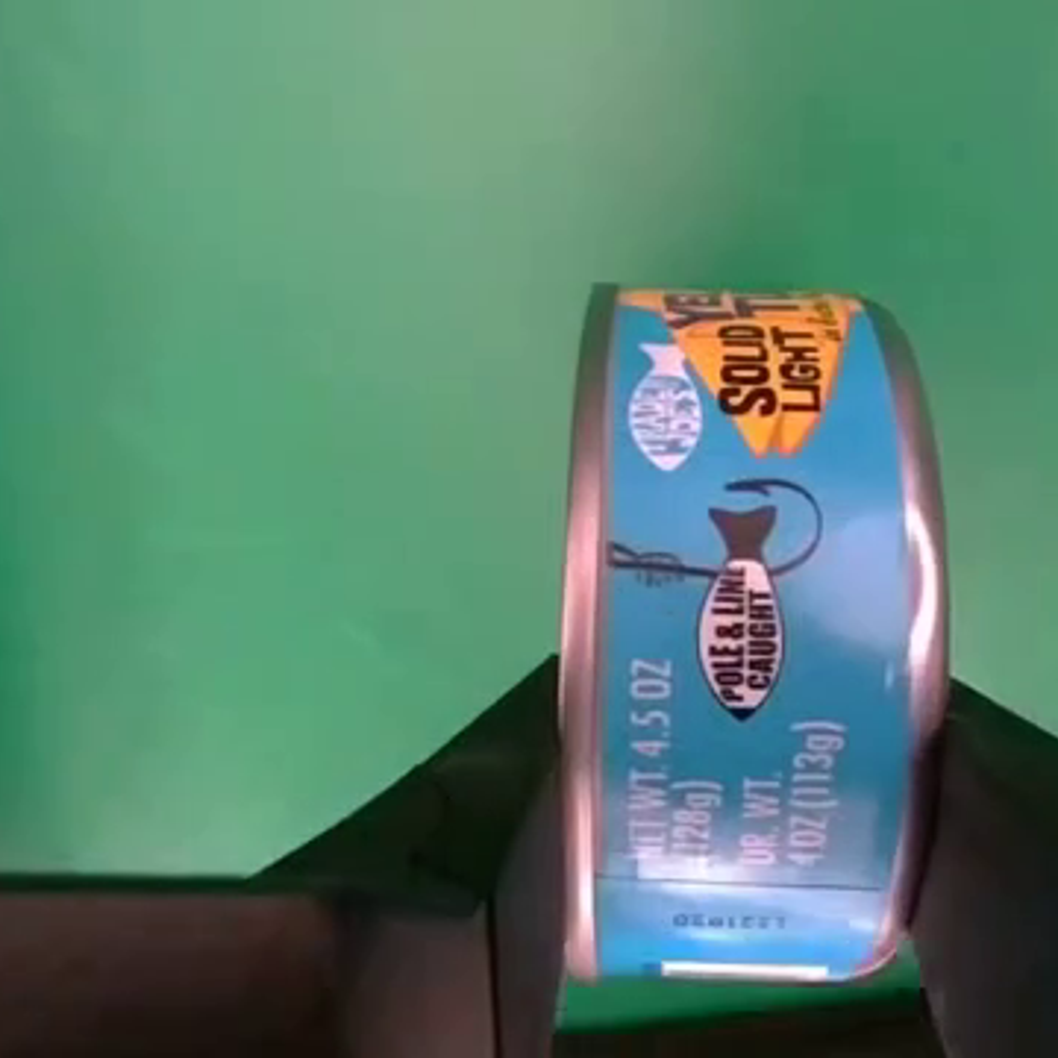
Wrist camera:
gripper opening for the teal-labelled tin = 33mm.
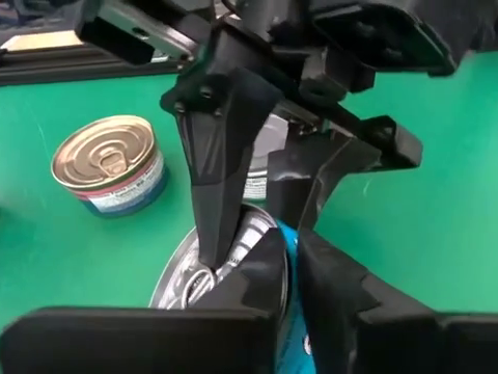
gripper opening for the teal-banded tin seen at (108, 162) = 73mm.
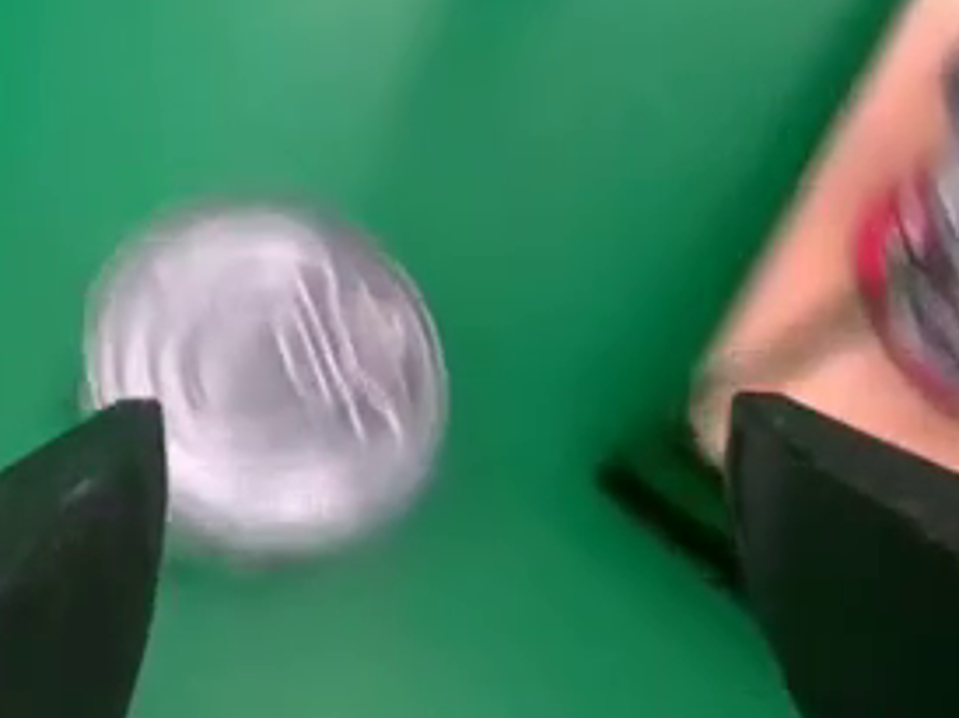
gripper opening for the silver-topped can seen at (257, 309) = 85mm.
